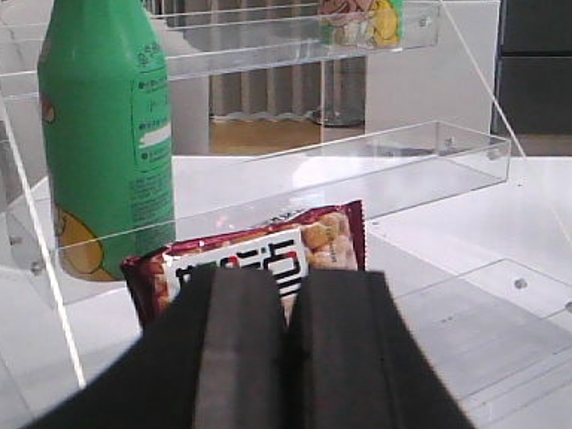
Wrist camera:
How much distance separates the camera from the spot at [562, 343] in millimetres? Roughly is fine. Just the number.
516

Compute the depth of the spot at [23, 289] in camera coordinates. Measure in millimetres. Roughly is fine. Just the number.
610

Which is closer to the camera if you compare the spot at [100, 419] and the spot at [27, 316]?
spot at [100, 419]

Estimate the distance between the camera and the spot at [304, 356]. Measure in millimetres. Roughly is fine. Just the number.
90

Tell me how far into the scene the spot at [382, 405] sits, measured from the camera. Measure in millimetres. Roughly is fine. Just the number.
82

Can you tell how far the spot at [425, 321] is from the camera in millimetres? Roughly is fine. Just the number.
547

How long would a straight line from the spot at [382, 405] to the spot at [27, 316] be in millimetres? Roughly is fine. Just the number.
531

